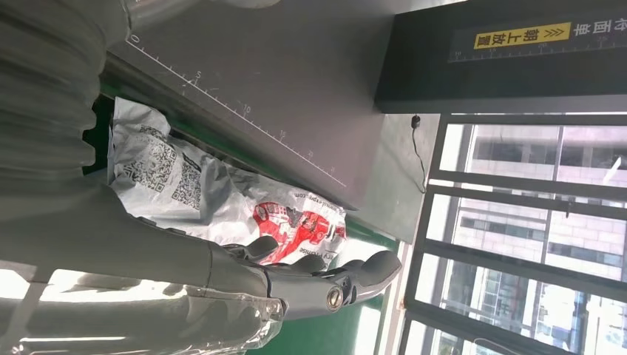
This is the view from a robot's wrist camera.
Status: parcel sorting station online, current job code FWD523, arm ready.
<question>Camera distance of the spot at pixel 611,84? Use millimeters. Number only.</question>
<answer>322</answer>
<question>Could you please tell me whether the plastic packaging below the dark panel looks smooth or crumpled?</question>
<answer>The plastic packaging looks crumpled and wrinkled.</answer>
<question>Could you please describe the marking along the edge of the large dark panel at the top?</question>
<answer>A white ruler-like scale with small tick marks and numbers runs along its edge.</answer>
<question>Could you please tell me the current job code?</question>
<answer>FWD523</answer>
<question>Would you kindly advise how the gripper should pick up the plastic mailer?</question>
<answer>Grip a good handful of the mailer firmly but gently, so that it neither slips nor tears.</answer>
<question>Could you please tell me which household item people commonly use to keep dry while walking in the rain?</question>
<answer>An umbrella</answer>
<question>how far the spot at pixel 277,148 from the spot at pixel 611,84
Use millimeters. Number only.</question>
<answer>346</answer>
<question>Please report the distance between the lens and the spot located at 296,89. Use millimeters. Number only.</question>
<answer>332</answer>
